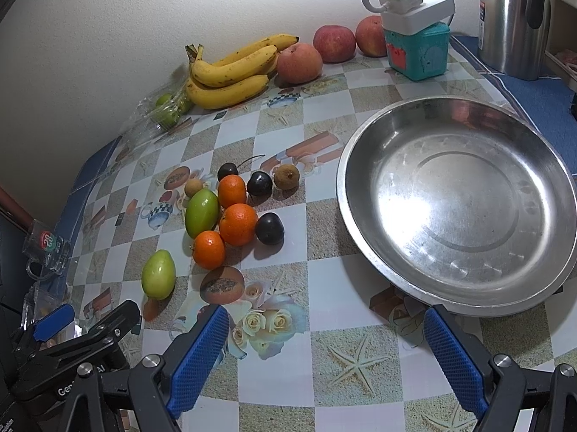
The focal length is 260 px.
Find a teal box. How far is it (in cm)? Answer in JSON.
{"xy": [418, 56], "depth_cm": 27.4}
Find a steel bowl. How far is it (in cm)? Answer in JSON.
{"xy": [461, 205], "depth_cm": 21.7}
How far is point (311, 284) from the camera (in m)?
0.22
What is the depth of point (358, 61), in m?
0.38
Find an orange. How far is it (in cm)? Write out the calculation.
Pixel: (239, 218)
Endpoints: (233, 245), (241, 203)
Apparent span = √((241 − 233)² + (245 − 203)²) = 43 px
Actual span ≈ 4.0 cm
Distance from the camera = focal length × actual span ÷ apparent span = 260 × 4.0 ÷ 43 = 24.2 cm
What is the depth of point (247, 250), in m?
0.25
